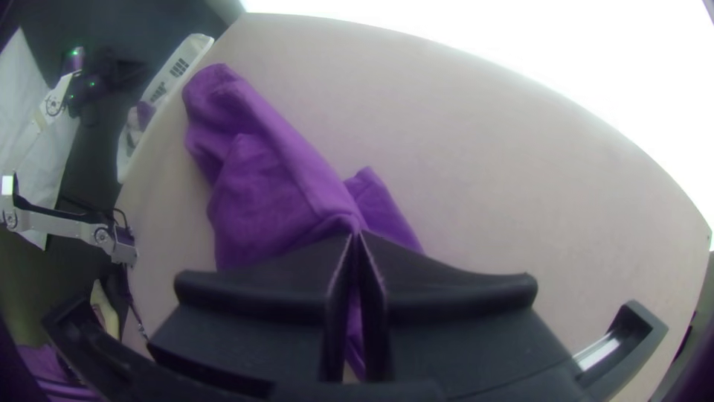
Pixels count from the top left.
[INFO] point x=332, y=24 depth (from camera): 42.2 centimetres.
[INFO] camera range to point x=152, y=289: 34.3 centimetres.
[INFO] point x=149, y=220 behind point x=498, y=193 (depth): 18.4 centimetres.
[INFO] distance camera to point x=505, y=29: 32.8 centimetres.
